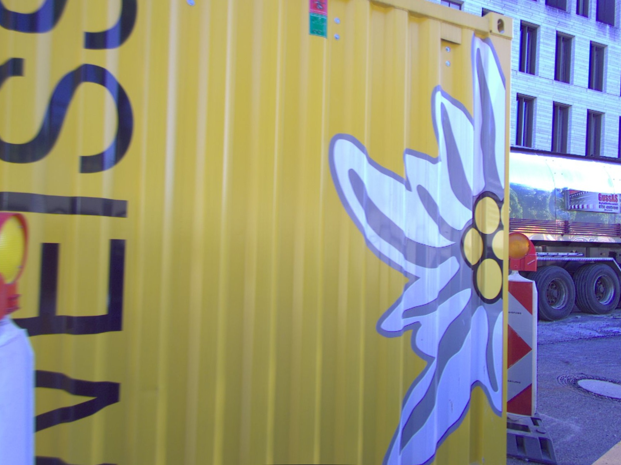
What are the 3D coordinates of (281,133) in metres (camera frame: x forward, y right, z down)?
(1.56, -0.12, -0.39)

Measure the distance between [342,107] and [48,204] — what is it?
1.24 meters

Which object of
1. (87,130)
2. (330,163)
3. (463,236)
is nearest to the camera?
(87,130)

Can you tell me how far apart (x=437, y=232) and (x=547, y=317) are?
6940 mm

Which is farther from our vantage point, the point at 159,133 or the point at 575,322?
the point at 575,322

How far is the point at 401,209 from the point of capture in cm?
189

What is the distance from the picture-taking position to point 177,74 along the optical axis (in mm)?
1426

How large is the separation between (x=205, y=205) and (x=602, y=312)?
868 centimetres

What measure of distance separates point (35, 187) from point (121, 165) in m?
0.27

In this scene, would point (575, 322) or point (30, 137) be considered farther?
point (575, 322)

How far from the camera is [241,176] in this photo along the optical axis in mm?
1693

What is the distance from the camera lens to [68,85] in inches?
49.9

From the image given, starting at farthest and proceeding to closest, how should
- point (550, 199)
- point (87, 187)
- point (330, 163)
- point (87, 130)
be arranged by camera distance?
point (550, 199) → point (330, 163) → point (87, 187) → point (87, 130)

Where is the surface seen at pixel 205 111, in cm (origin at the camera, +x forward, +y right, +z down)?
(141, -39, -43)

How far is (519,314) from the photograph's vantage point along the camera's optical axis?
7.84 meters

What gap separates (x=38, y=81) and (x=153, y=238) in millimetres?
626

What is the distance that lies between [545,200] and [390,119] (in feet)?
24.3

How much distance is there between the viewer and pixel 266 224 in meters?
1.70

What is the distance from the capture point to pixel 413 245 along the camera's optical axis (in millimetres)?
1960

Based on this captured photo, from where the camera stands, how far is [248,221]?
1493 mm

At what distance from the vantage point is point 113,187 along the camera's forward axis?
130 centimetres

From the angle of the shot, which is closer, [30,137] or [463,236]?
[30,137]

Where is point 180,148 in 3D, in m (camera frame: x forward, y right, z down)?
(1.60, -0.54, -0.34)
